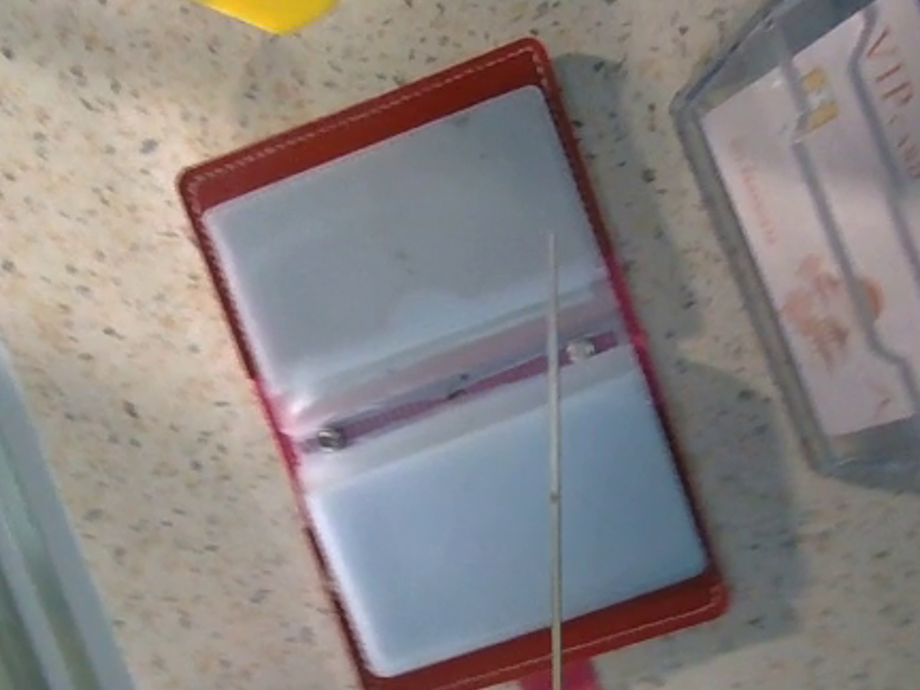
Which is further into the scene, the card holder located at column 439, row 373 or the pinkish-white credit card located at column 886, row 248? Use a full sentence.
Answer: Comparing the card holder located at column 439, row 373 with the pinkish-white credit card located at column 886, row 248, the object at greater depth is the card holder.
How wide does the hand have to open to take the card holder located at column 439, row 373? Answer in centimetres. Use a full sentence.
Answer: The card holder located at column 439, row 373 has a width of 10.2 centimetres.
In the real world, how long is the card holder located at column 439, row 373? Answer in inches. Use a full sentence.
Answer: The longest side of the card holder located at column 439, row 373 is approximately 6.0 inches.
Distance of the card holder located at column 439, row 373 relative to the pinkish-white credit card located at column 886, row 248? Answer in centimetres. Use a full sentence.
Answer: The direct distance between the pinkish-white credit card located at column 886, row 248 and the card holder located at column 439, row 373 works out to 11.1 centimetres.
